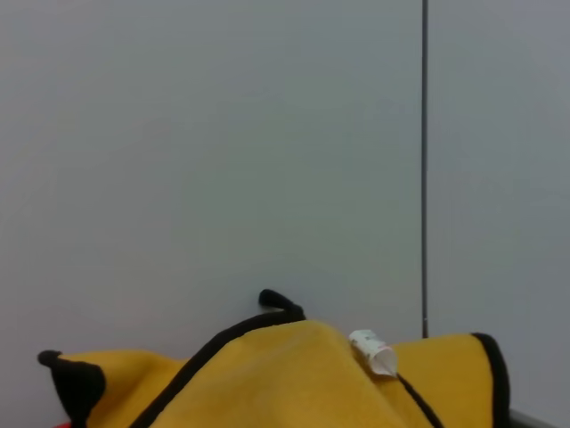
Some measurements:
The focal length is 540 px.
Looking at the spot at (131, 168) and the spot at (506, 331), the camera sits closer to the spot at (131, 168).
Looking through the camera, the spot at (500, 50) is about 37 cm away.
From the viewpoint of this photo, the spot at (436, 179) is 38 cm away.
